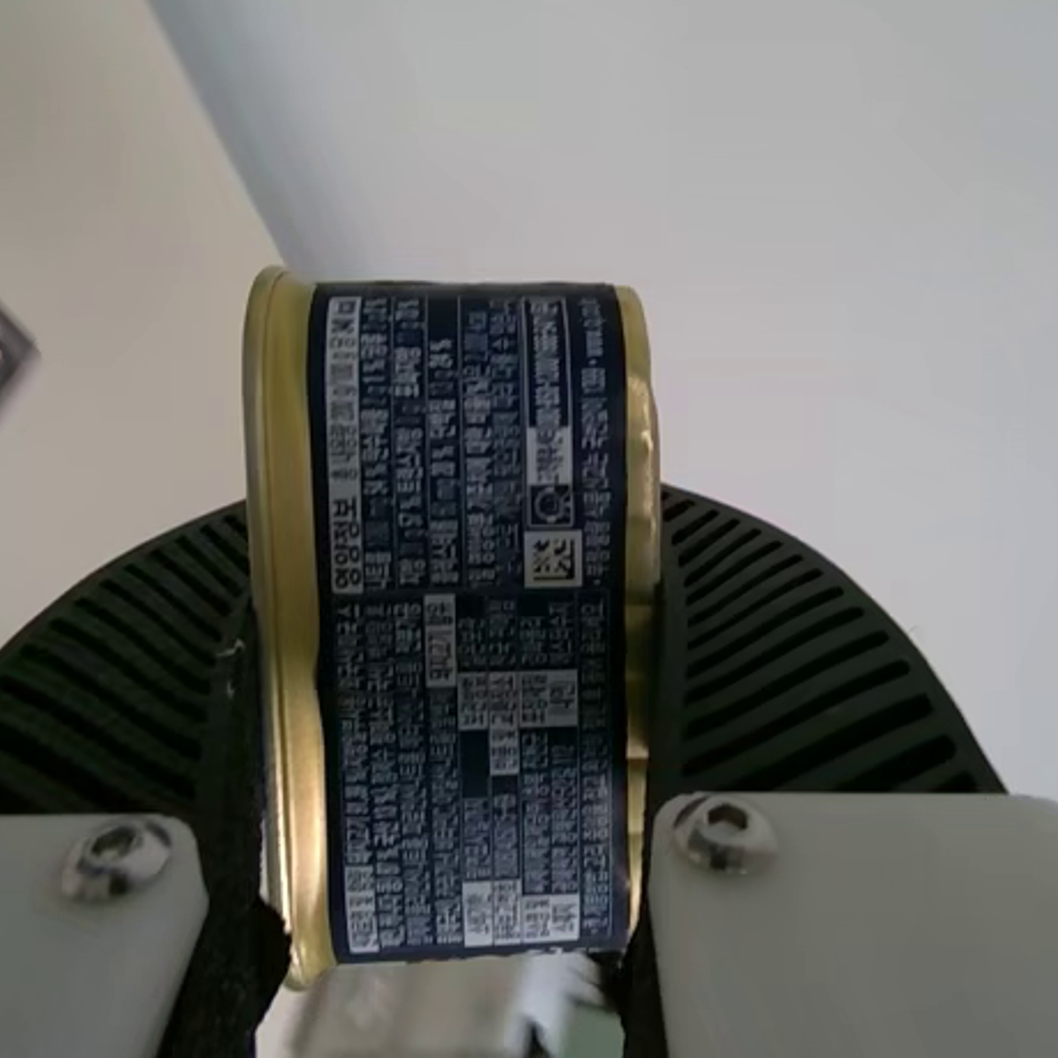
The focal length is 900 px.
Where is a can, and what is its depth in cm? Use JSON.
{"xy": [456, 518], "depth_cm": 10.3}
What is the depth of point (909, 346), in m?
0.65
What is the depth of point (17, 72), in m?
0.43
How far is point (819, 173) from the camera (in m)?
0.55
